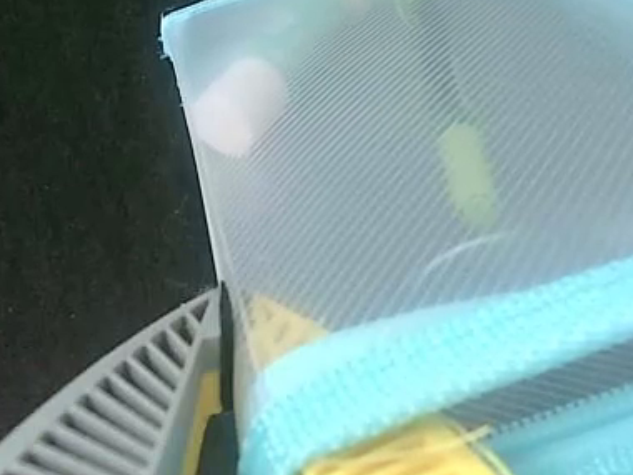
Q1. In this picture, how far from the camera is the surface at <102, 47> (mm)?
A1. ~274 millimetres

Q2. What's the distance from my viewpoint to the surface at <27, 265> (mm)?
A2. ~273 millimetres

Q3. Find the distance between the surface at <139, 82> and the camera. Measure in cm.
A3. ~27.3 centimetres

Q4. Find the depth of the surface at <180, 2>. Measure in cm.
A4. ~27.2 centimetres

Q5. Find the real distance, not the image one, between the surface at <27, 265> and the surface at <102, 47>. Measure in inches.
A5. ~3.3 inches

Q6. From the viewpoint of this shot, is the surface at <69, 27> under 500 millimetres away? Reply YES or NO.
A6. YES

